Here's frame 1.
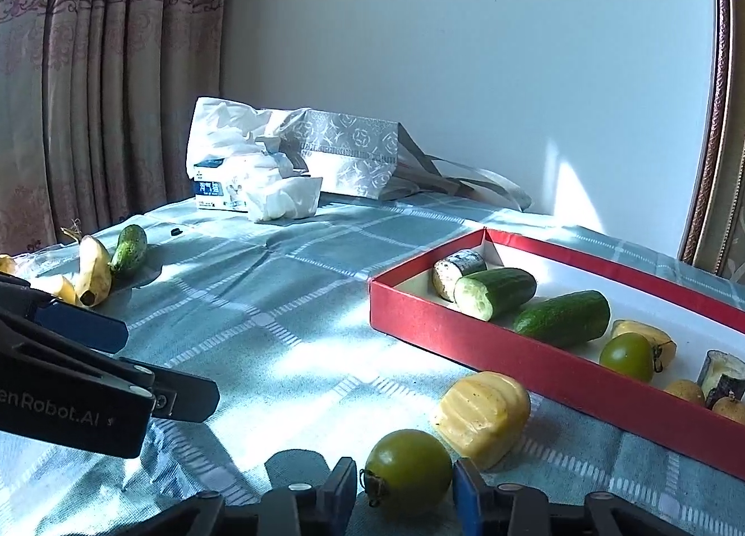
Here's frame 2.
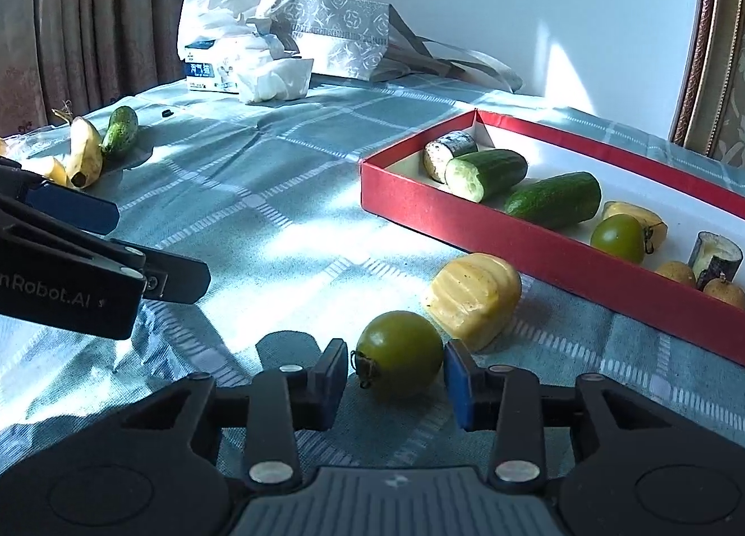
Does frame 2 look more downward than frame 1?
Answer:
Yes
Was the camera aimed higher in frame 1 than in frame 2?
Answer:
Yes
